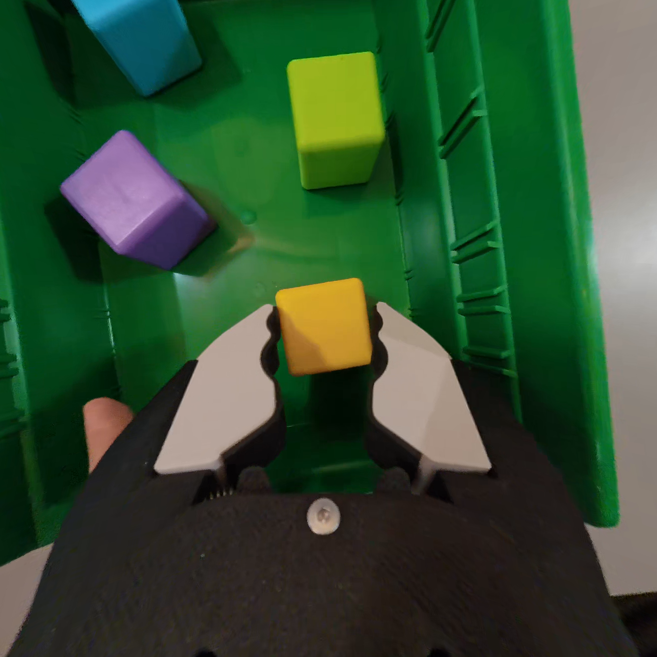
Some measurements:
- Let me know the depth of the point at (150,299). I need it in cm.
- Estimated at 16.7 cm.
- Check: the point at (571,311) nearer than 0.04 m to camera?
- no
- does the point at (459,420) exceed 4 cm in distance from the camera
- yes
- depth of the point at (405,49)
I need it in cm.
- Roughly 13.8 cm from the viewpoint.
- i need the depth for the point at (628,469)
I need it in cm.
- It's about 18.0 cm away.
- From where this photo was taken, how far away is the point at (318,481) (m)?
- Around 0.129 m.
